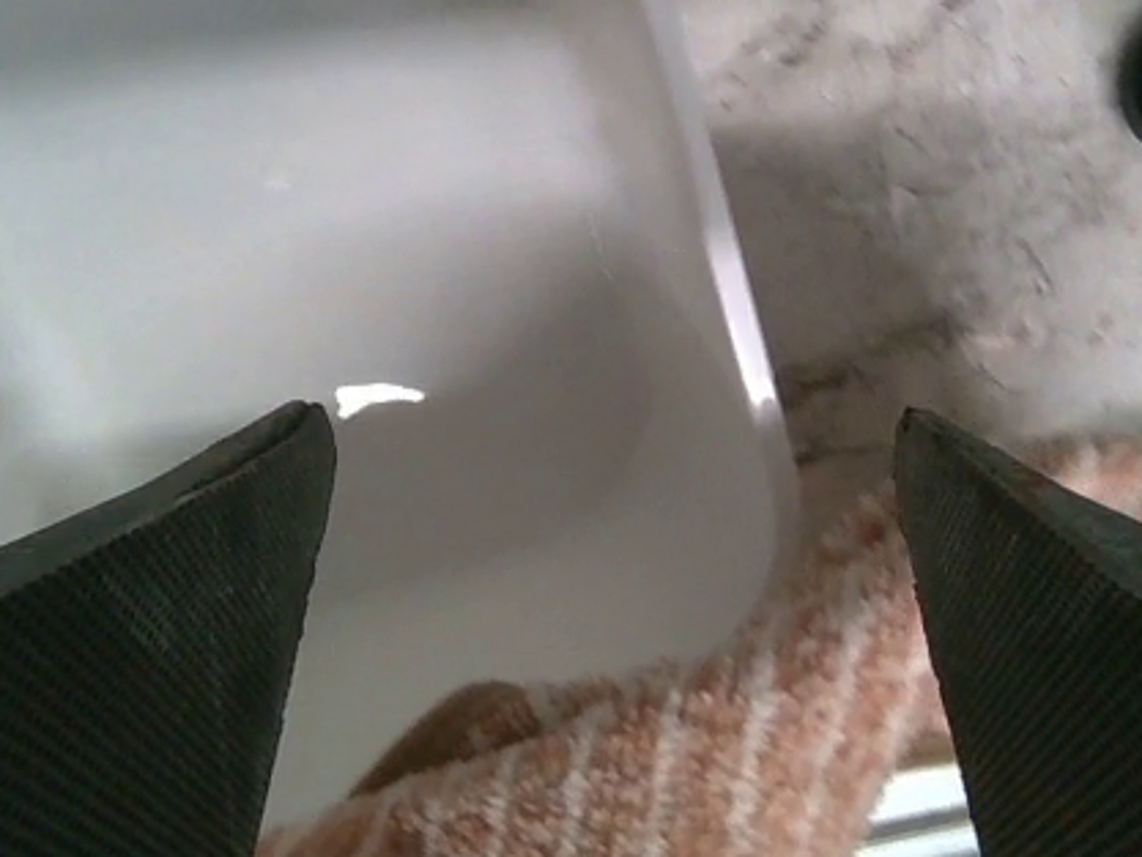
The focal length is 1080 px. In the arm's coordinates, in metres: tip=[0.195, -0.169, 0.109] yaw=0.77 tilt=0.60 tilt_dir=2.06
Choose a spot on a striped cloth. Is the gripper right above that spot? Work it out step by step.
Striped cloth: at (672, 806)
Going straight down, the gripper lands at: (510, 239)
Error right in the picture ≈ 0.013 m
Error up in the picture ≈ -0.061 m
Picture right, in the arm's axes = (cos(yaw), sin(yaw)) = (cos(0.77), sin(0.77)) = (0.718, 0.696)
Picture up, in the arm's axes = (-sin(yaw), cos(yaw)) = (-0.696, 0.718)
Move = error right · picture right + error up · picture up = 0.013 · (0.718, 0.696) + (-0.061) · (-0.696, 0.718) = (0.052, -0.035) m
Target = tip + move = (0.195, -0.169) + (0.052, -0.035) = (0.247, -0.204) m
Length of the move = √(0.052² + (-0.035)²) = 0.063 m
Lined up (within 0.02 m)? 0.063 ≥ 0.02, so no
